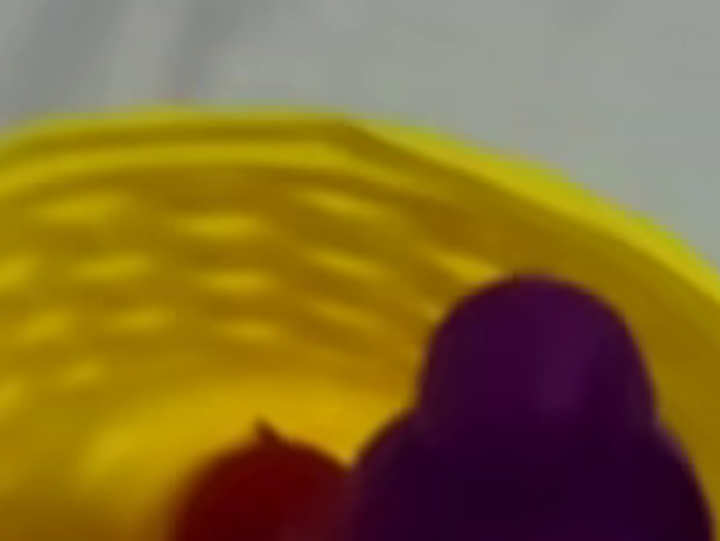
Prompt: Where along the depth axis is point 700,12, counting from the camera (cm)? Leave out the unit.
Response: 38.8

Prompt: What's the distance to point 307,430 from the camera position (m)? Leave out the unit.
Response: 0.333

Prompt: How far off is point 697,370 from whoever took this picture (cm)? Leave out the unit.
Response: 24.4

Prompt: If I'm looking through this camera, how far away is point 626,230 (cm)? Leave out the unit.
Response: 23.9

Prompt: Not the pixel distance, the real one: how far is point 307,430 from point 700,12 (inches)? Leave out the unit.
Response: 6.7

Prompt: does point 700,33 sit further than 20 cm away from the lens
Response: yes

